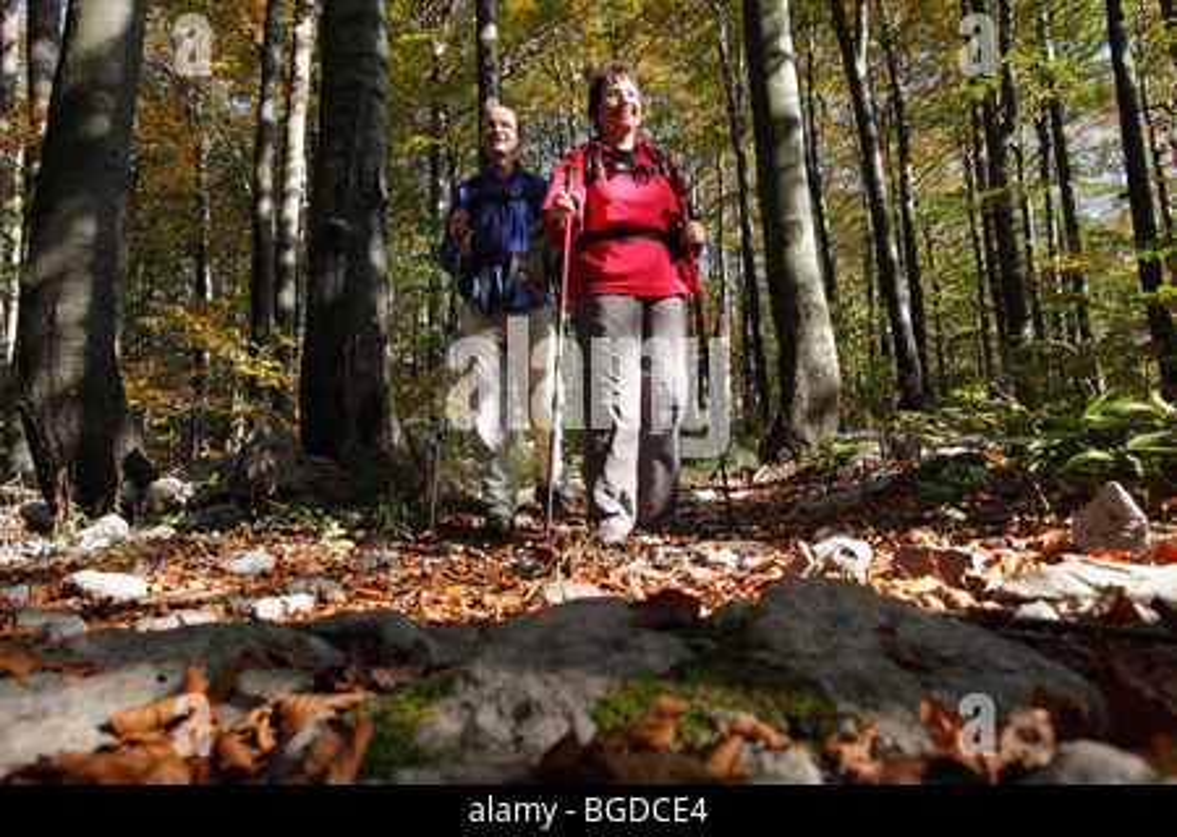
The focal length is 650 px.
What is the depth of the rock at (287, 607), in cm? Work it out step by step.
Edge pixels: (251, 611), (315, 603)
Real span ≈ 24.4 cm
Span in pixels = √((315 - 251)² + (611 - 603)²) = 64 px
Depth = focal length · real span / span in pixels = 650 · 24.4 / 64 = 247.8 cm
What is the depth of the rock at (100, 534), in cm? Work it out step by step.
Edge pixels: (77, 544), (128, 524)
Real span ≈ 33.0 cm
Span in pixels = √((128 - 77)² + (544 - 524)²) = 55 px
Depth = focal length · real span / span in pixels = 650 · 33.0 / 55 = 390.0 cm
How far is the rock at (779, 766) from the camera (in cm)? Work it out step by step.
Edge pixels: (743, 767), (819, 767)
Real span ≈ 11.6 cm
Span in pixels = 819 - 743 = 76 px
Depth = focal length · real span / span in pixels = 650 · 11.6 / 76 = 99.2 cm
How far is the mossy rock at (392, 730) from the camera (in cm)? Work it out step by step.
Edge pixels: (439, 677), (356, 782)
Real span ≈ 24.3 cm
Span in pixels = √((439 - 356)² + (782 - 677)²) = 134 px
Depth = focal length · real span / span in pixels = 650 · 24.3 / 134 = 117.9 cm
